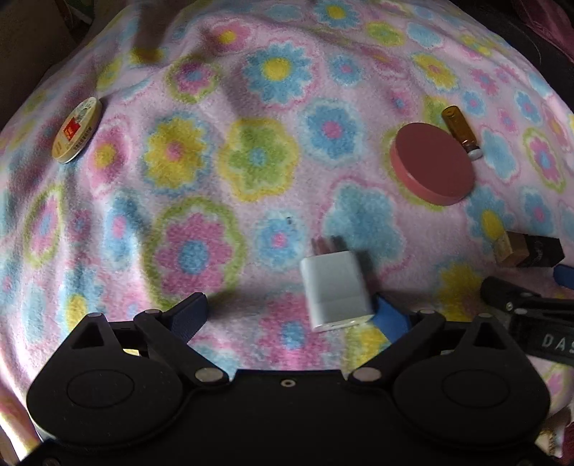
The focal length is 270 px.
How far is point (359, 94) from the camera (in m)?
0.204
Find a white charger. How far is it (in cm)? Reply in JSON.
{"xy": [335, 291], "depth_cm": 13.5}
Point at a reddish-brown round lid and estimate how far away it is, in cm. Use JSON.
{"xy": [429, 161], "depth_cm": 18.0}
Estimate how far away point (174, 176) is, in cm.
18.3
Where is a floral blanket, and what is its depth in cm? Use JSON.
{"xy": [250, 123], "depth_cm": 19.8}
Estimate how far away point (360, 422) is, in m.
0.044
